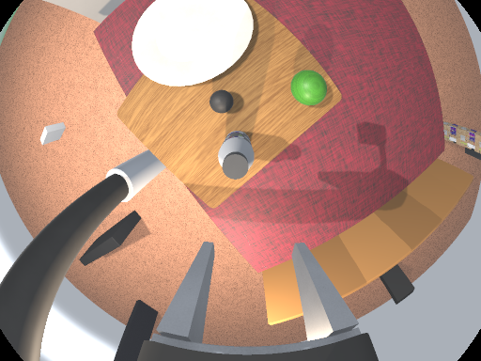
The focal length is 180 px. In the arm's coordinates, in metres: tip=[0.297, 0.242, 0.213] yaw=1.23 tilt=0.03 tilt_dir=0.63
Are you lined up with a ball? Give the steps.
Ball: pixel (221, 102)
Where the gripper would land: (245, 158)
Gap right in the picture ≈ -0.044 m
Gap up in the picture ≈ 0.110 m
Picture right, in the arm's axes = (cos(yaw), sin(yaw)) = (cos(1.23), sin(1.23)) = (0.334, 0.942)
Picture up, in the arm's axes = (-sin(yaw), cos(yaw)) = (-0.942, 0.334)
Move = gap right × picture right + gap up × picture up = -0.044 × (0.334, 0.942) + 0.110 × (-0.942, 0.334) = (-0.118, -0.005) m
Target = tip + move = (0.297, 0.242) + (-0.118, -0.005) = (0.179, 0.237) m
Distance to move = √((-0.118)² + (-0.005)²) = 0.118 m
Lined up (within 0.02 m)? 0.118 ≥ 0.02, so no
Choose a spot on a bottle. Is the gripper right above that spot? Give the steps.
Bottle: pixel (236, 160)
Where the gripper would land: (245, 158)
Gap right in the picture ≈ -0.015 m
Gap up in the picture ≈ 0.039 m
Picture right, in the arm's axes = (cos(yaw), sin(yaw)) = (cos(1.23), sin(1.23)) = (0.334, 0.942)
Picture up, in the arm's axes = (-sin(yaw), cos(yaw)) = (-0.942, 0.334)
Move = gap right × picture right + gap up × picture up = -0.015 × (0.334, 0.942) + 0.039 × (-0.942, 0.334) = (-0.042, -0.001) m
Target = tip + move = (0.297, 0.242) + (-0.042, -0.001) = (0.255, 0.241) m
Distance to move = √((-0.042)² + (-0.001)²) = 0.042 m
Lined up (within 0.02 m)? 0.042 ≥ 0.02, so no
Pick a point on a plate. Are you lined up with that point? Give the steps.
Plate: pixel (191, 39)
Where the gripper would land: (245, 158)
Gap right in the picture ≈ -0.111 m
Gap up in the picture ≈ 0.245 m
Picture right, in the arm's axes = (cos(yaw), sin(yaw)) = (cos(1.23), sin(1.23)) = (0.334, 0.942)
Picture up, in the arm's axes = (-sin(yaw), cos(yaw)) = (-0.942, 0.334)
Move = gap right × picture right + gap up × picture up = -0.111 × (0.334, 0.942) + 0.245 × (-0.942, 0.334) = (-0.268, -0.023) m
Target = tip + move = (0.297, 0.242) + (-0.268, -0.023) = (0.029, 0.219) m
Distance to move = √((-0.268)² + (-0.023)²) = 0.269 m
Lined up (within 0.02 m)? 0.269 ≥ 0.02, so no
